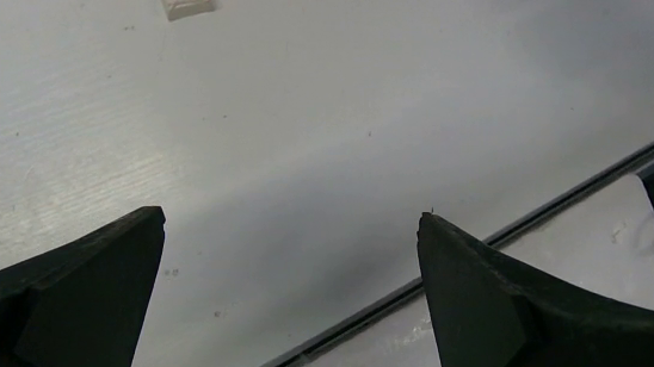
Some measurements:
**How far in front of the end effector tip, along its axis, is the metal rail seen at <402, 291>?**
Around 0.065 m.

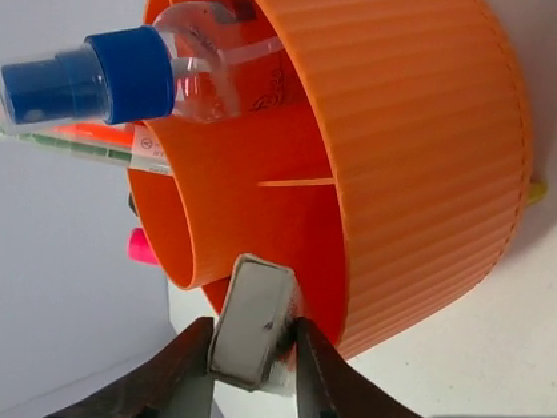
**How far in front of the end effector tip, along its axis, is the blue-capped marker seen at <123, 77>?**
Around 0.032 m.

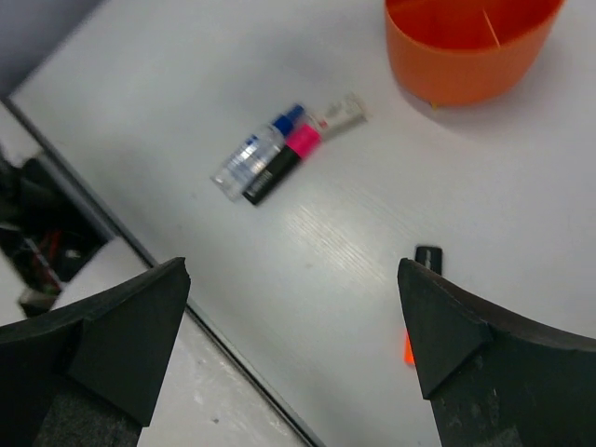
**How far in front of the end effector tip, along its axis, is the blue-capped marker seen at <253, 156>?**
Around 0.225 m.

